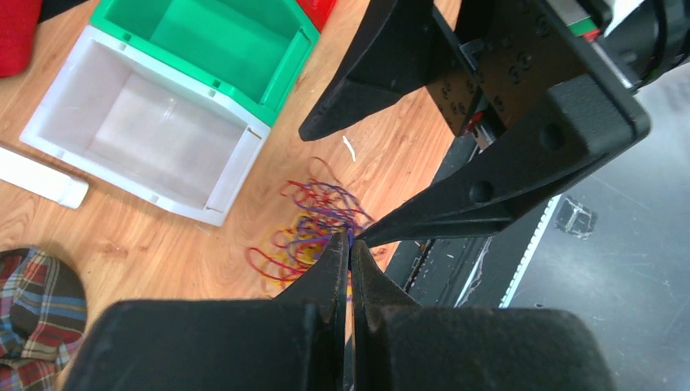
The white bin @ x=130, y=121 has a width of 12 centimetres.
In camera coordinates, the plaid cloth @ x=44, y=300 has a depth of 35 centimetres.
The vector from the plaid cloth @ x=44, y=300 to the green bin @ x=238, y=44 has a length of 34 centimetres.
